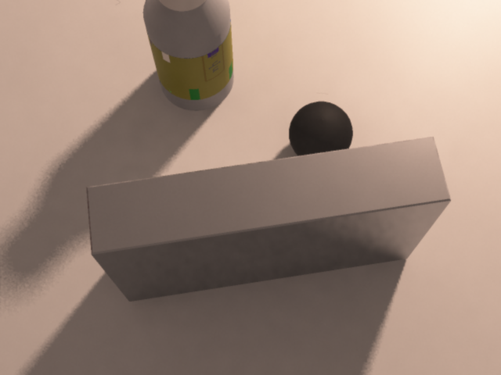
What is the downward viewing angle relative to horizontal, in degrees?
69
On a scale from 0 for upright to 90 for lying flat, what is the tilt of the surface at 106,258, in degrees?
0
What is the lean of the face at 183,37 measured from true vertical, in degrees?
29
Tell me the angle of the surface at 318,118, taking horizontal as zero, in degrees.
9
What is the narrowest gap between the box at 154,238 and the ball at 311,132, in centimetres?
2.9
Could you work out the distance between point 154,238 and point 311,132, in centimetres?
13.6
